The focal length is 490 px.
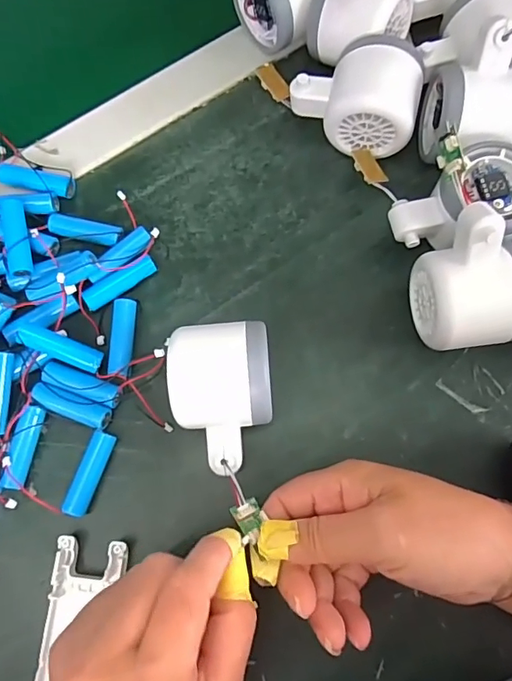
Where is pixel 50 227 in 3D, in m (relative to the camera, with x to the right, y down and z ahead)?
(-0.138, -0.076, 0.326)

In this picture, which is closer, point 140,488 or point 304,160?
point 140,488

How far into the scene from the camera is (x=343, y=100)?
31.0 centimetres

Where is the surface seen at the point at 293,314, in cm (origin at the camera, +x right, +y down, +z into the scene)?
(2.5, -1.7, 32.1)

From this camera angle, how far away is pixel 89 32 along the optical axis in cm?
52.7

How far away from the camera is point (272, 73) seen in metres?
0.36

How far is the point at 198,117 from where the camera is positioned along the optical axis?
0.36 m

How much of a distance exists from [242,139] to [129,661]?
32.0 centimetres

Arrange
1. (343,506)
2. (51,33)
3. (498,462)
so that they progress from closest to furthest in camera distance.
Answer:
(343,506) < (498,462) < (51,33)

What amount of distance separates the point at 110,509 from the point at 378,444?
168mm

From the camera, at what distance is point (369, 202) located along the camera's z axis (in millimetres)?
341

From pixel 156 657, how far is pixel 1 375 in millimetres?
186

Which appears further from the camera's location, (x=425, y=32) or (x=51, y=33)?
(x=51, y=33)

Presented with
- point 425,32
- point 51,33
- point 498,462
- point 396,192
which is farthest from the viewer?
point 51,33

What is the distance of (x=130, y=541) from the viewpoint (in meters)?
0.29

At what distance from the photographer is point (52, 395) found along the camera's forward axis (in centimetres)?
29.6

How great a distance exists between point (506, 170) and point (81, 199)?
280 mm

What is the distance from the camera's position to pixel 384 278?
0.32 m

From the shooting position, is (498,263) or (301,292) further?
(301,292)

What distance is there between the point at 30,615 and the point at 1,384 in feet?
0.44

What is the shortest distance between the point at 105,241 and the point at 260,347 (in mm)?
143

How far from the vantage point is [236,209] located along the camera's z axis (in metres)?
0.34

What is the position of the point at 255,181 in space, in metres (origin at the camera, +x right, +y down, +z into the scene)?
(0.000, -0.113, 0.345)
